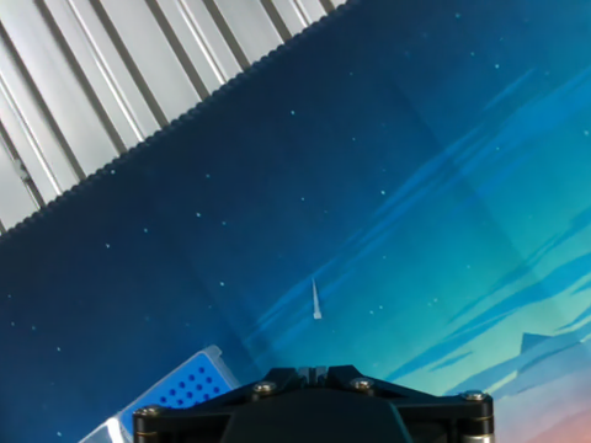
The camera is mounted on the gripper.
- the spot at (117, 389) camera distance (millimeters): 455
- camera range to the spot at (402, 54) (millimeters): 439
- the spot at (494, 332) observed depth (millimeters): 425
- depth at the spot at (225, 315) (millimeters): 448
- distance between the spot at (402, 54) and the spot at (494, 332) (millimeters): 229
